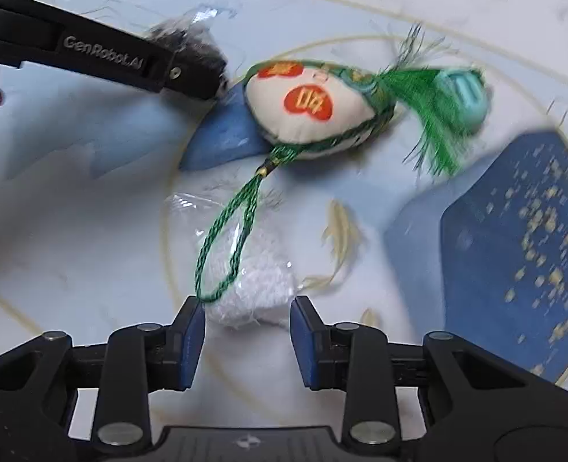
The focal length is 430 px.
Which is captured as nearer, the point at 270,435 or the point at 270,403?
the point at 270,435

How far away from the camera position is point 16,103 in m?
0.265

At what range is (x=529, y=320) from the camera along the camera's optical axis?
0.610 ft

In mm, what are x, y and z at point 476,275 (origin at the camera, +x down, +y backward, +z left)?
(23, -198, -96)

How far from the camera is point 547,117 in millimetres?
236

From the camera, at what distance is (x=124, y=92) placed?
26.0 centimetres

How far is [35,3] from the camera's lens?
10.3cm

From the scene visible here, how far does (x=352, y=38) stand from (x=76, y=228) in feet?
0.702

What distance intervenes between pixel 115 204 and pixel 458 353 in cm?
19.4

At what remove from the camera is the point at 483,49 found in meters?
0.263

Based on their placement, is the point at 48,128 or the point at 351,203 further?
the point at 48,128

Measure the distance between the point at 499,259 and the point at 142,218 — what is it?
18.7 cm

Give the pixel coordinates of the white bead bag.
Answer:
[252, 281]

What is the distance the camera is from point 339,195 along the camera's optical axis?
220 millimetres

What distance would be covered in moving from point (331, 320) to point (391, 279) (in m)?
0.035

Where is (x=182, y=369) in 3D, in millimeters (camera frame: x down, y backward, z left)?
(32, -92, 22)

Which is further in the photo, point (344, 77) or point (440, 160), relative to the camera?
point (440, 160)

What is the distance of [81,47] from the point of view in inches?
4.79
